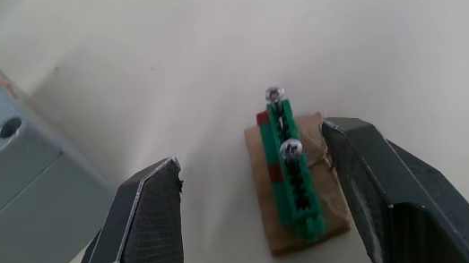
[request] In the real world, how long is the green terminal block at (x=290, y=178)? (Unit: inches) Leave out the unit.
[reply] 2.0
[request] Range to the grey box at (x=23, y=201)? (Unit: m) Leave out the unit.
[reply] 0.096
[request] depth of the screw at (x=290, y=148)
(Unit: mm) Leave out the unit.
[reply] 104
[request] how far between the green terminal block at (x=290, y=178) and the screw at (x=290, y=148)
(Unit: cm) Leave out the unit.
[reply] 0.9
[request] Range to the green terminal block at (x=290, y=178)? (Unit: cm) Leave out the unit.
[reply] 10.1
